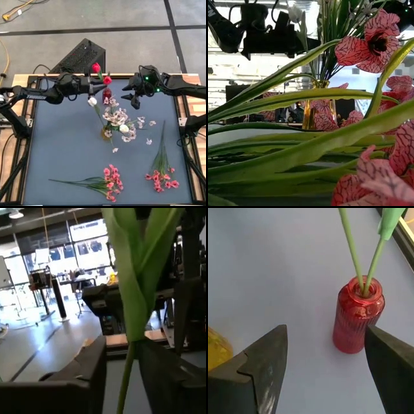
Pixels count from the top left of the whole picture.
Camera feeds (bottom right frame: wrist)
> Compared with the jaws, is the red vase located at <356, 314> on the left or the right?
Relative to the end effector, the red vase located at <356, 314> falls on the right.
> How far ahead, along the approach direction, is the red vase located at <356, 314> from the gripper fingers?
Along the gripper's pointing direction, the red vase located at <356, 314> lies ahead of the fingertips by 10.8 cm.
